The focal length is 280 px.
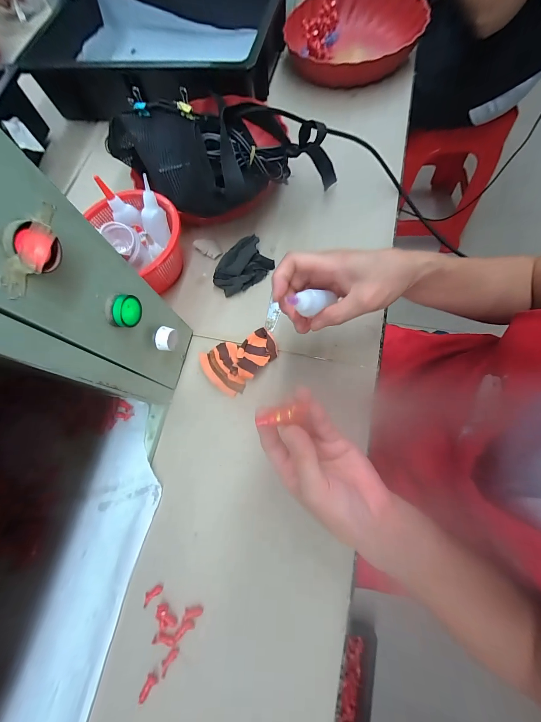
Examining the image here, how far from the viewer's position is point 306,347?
0.361 m

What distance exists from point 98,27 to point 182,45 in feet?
0.593

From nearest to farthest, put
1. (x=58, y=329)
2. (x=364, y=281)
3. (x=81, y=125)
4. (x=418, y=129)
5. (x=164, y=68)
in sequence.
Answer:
(x=58, y=329) → (x=364, y=281) → (x=164, y=68) → (x=81, y=125) → (x=418, y=129)

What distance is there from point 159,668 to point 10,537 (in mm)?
204

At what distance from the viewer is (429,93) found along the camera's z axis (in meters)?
0.648

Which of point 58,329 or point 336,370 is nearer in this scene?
point 58,329

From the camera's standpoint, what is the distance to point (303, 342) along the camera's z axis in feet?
1.187

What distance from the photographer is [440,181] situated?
50.34 inches

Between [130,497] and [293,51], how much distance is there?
750 millimetres

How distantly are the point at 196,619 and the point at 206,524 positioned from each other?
0.083 m

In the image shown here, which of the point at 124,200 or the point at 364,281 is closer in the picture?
the point at 364,281

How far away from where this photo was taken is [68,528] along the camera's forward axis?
0.994 ft

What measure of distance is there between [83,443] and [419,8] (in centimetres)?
87.9

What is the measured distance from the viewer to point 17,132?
1.507ft

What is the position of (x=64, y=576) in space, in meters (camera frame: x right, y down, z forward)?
(-0.218, 0.228, 0.294)

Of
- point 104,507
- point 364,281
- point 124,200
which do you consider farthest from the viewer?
point 124,200

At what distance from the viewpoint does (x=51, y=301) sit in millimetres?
185

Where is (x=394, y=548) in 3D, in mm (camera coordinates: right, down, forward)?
(97, 146, 216)

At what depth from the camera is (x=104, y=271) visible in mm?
224

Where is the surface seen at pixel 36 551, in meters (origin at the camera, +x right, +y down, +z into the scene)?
(-0.250, 0.204, 0.298)

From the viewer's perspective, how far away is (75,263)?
0.645 ft

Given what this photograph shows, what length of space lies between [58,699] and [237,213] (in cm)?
59.5

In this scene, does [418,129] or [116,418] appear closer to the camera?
[116,418]
